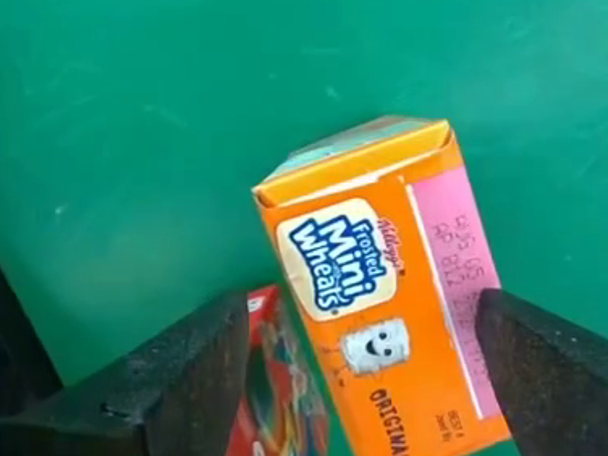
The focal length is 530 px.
Operator: which of the orange cereal box seen at [366, 254] and the point at [84, 275] does the camera see from farther away
Robot: the point at [84, 275]
Operator: Am I right that the point at [566, 448] is closer to the camera than the point at [296, 364], or not? (Y/N)
Robot: Y
Operator: Looking at this photo, what's the depth of the point at [476, 63]?
Robot: 20.8 centimetres
Operator: Give me the range from the camera to the point at [487, 177].
Robot: 21.9 centimetres
Operator: Can you tell how far the point at [390, 83] is from the camera?
Robot: 21.2 centimetres
Operator: Quick one: depth of the point at [477, 249]?
Robot: 10.0 centimetres
Operator: Next, the distance between the point at [477, 249] and the orange cereal box seen at [366, 254].
Robot: 2.1 centimetres
